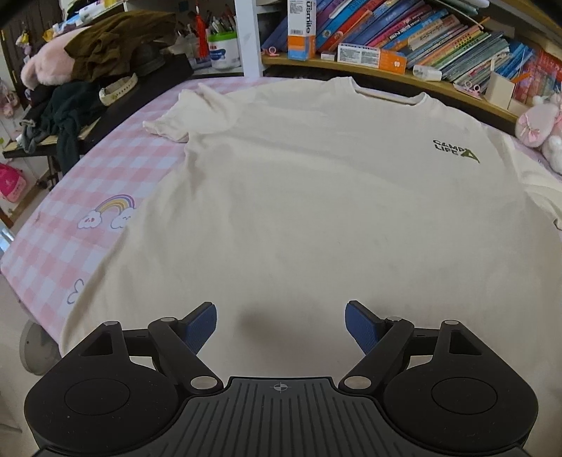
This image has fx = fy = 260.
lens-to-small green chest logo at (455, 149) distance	12.0 inches
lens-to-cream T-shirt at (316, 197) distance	9.8 inches
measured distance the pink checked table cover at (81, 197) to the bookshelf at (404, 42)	26.4 inches
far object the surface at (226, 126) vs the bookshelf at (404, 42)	The bookshelf at (404, 42)
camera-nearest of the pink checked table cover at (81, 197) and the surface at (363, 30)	The pink checked table cover at (81, 197)
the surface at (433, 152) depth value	11.7 inches
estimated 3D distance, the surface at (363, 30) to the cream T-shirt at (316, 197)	18.5 inches
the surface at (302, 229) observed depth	8.8 inches
